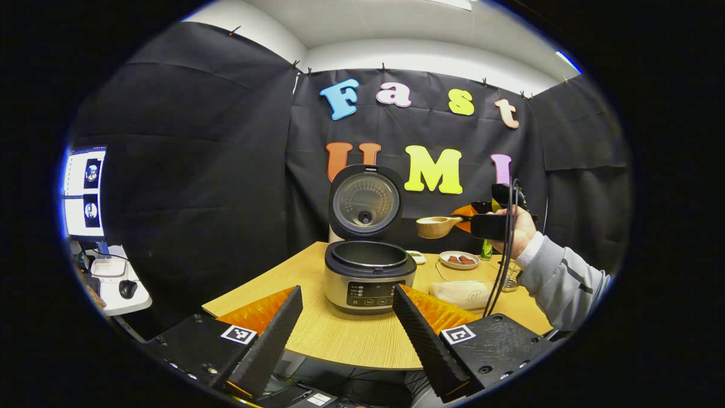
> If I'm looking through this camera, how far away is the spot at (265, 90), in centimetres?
77.9 centimetres
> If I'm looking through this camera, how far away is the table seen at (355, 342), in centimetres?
26.2 centimetres
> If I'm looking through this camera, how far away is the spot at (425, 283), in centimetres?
55.9 centimetres
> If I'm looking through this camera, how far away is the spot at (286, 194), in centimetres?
100.4 centimetres
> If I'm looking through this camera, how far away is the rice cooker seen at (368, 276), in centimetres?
33.4 centimetres
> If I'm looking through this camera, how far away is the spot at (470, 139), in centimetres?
95.2 centimetres
